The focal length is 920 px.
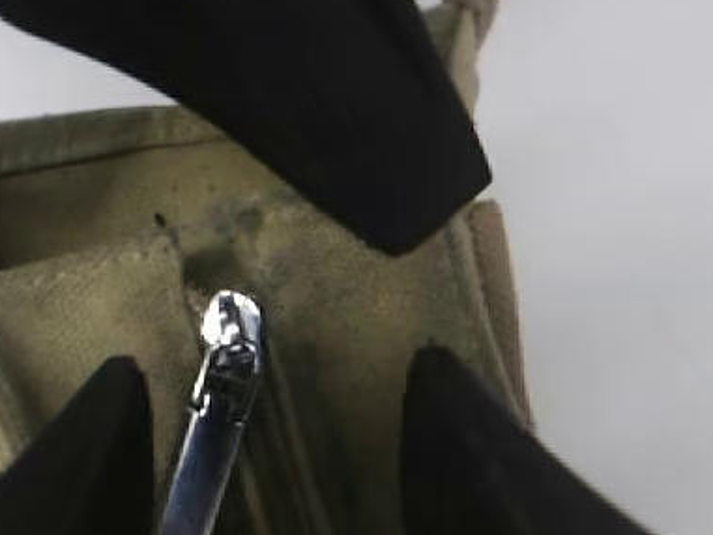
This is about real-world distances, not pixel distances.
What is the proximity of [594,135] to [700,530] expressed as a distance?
14.8 centimetres

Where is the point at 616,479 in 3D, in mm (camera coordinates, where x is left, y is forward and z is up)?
(-90, 332, -74)

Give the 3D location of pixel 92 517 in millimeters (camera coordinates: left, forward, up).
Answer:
(25, 87, -24)

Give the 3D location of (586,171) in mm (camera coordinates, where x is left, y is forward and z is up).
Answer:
(-88, 359, 37)

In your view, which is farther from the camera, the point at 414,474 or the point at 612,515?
the point at 414,474

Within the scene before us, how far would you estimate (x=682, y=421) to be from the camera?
340mm

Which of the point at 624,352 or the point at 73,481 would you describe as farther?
the point at 624,352

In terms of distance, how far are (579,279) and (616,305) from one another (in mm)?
16

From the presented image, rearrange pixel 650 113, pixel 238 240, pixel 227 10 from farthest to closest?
pixel 650 113 → pixel 238 240 → pixel 227 10

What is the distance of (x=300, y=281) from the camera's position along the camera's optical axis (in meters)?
0.135

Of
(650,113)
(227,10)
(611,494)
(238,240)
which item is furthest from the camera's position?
(650,113)

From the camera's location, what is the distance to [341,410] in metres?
0.137

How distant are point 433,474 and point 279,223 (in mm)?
46

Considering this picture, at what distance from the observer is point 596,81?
1.210 feet

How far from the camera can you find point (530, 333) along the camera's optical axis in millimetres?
342

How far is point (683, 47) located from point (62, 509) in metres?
0.351

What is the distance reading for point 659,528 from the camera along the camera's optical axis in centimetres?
33.0

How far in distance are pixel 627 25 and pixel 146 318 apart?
0.305m

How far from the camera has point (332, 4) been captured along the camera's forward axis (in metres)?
0.112

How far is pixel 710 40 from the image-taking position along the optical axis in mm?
378

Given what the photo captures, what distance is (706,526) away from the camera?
33.2 centimetres

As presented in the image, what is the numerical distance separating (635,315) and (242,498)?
0.249 metres

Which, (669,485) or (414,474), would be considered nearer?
(414,474)
